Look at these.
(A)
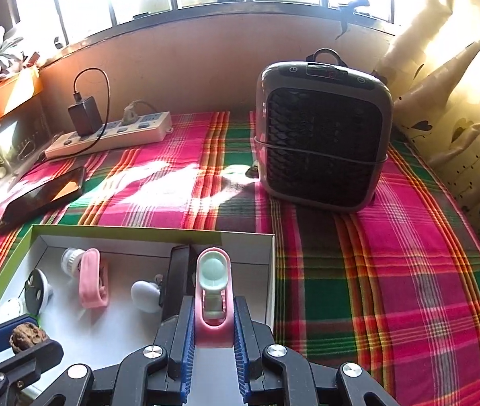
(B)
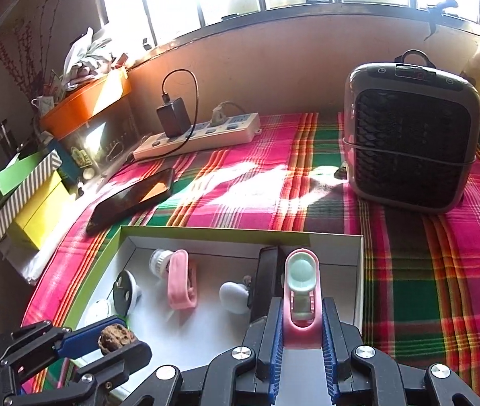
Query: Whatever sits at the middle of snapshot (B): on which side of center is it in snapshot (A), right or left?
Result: left
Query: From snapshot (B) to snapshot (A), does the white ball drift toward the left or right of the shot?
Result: left
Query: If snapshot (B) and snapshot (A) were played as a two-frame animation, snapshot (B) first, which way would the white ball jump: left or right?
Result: left
